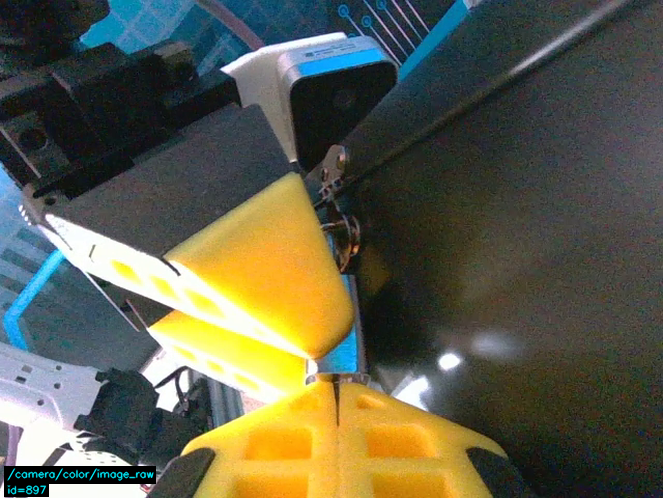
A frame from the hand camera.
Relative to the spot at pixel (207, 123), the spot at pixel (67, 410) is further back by 25.2 centimeters.
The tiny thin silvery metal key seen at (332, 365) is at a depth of 9.0 centimeters.
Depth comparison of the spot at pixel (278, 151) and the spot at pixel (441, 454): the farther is the spot at pixel (278, 151).
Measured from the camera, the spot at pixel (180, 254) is 8.1 centimeters away.
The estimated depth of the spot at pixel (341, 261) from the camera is 11.6 centimeters.
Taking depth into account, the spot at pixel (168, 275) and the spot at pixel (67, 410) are 38.6 centimeters apart.
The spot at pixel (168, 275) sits 8.7 centimeters from the camera.
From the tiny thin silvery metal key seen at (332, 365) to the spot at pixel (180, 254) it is 4.0 centimeters.
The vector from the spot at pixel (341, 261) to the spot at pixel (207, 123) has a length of 5.9 centimeters.
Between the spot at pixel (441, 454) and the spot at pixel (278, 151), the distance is 7.4 centimeters.
